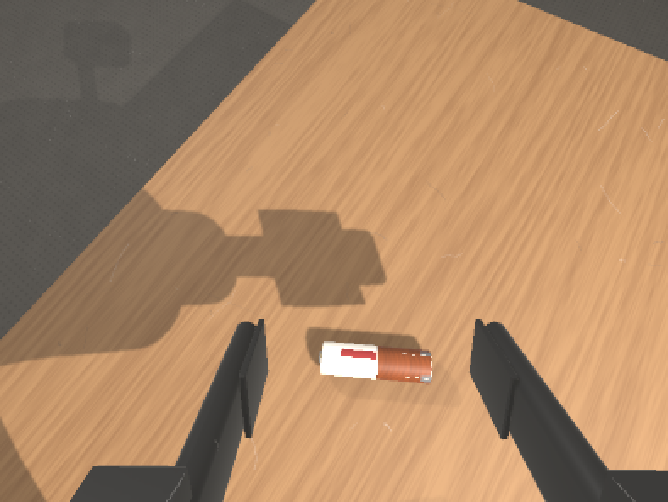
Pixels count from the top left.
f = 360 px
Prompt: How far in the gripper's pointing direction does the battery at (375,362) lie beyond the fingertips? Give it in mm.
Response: 30

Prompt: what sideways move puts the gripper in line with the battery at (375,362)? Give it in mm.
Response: right: 6

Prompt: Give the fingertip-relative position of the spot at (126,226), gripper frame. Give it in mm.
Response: left: 131, then up: 12, then forward: 85

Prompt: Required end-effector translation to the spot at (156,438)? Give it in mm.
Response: left: 94, then down: 69, then forward: 22

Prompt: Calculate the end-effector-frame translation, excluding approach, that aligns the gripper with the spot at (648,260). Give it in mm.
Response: right: 152, then up: 1

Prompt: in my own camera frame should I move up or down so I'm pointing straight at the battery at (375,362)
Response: down

